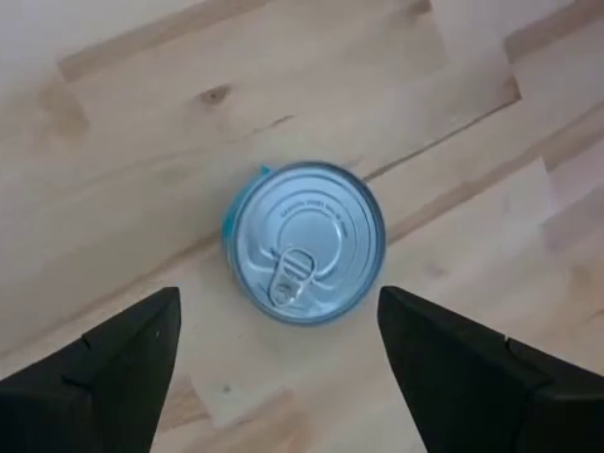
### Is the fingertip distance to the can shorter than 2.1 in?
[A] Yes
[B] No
[B] No

